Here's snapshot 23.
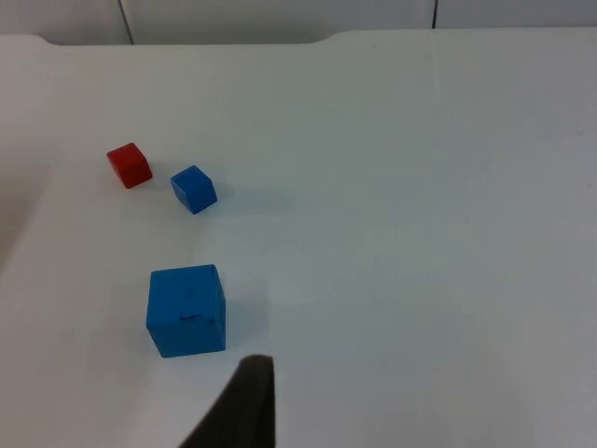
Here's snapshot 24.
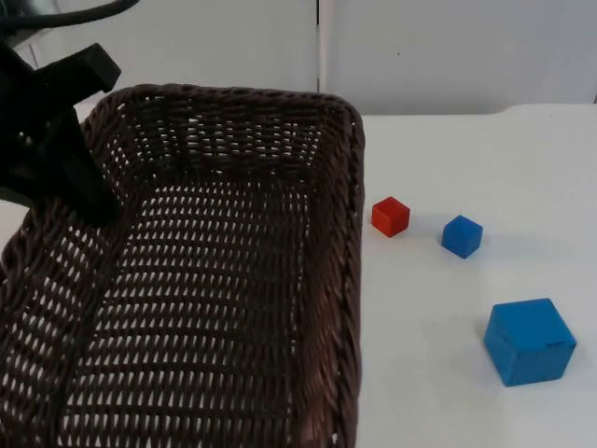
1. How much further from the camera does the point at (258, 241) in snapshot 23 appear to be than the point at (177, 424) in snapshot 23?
Depth difference is 107 mm.
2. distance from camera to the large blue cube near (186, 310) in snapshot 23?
Estimated at 411 mm.
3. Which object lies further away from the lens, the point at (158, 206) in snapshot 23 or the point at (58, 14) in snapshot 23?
The point at (58, 14) in snapshot 23 is more distant.
